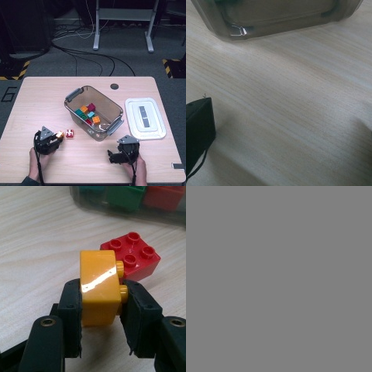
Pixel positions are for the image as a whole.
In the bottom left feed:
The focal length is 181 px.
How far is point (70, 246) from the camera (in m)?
0.16
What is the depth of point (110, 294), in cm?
8.2
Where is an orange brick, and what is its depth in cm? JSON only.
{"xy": [99, 286], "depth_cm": 8.4}
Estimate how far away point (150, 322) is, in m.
0.07
